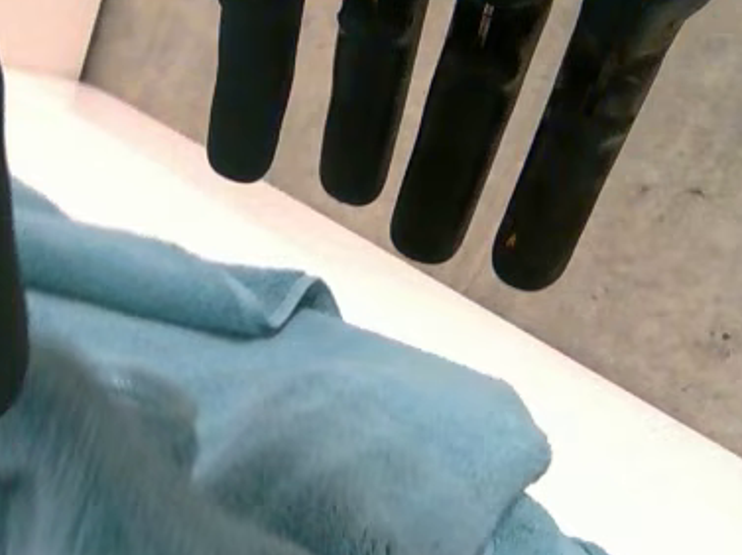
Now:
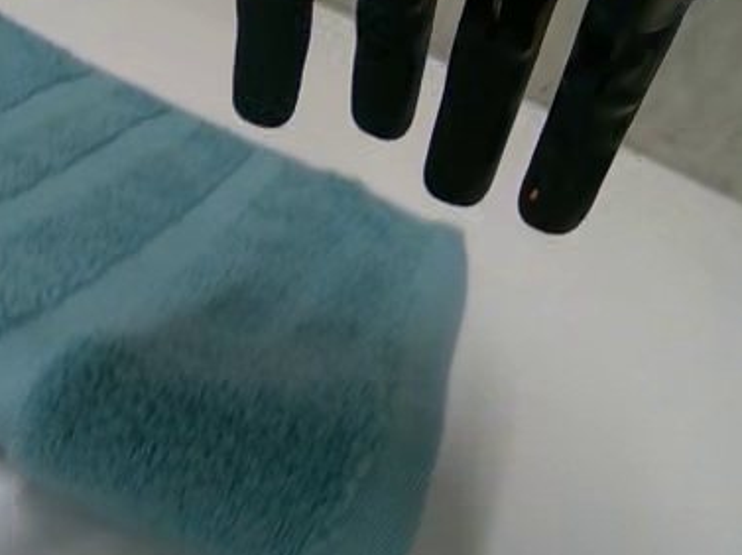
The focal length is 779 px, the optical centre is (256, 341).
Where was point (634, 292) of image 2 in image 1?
out of view
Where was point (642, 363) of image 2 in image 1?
out of view
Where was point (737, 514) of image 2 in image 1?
out of view
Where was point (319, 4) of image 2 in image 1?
[672, 412]
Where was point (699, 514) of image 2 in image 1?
out of view
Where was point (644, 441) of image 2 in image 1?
out of view
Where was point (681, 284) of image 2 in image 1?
out of view
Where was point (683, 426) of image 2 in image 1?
out of view
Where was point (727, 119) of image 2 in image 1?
out of view
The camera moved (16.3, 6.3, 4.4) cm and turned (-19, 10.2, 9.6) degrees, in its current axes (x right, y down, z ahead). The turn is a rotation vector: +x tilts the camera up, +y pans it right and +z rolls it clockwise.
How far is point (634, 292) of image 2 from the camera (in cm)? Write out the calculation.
Match in image 1: out of view, so can't triangulate
Estimated depth ~ 42.8 cm
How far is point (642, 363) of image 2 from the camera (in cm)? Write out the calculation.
Match in image 1: out of view, so can't triangulate
Estimated depth ~ 38.2 cm
